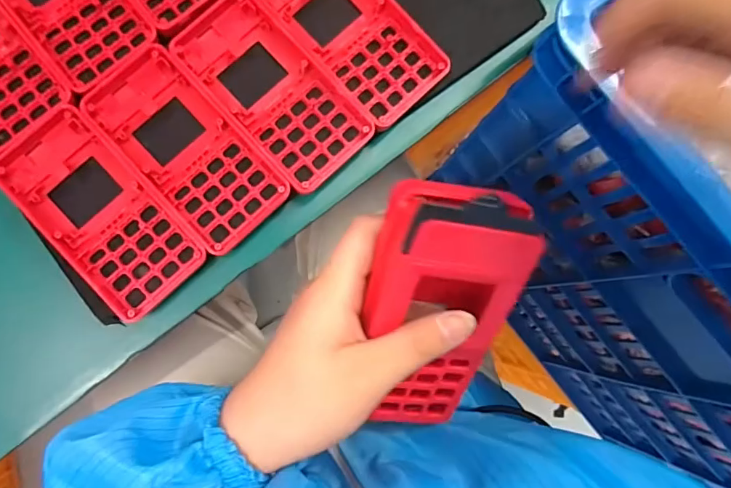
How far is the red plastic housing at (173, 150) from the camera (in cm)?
27.8
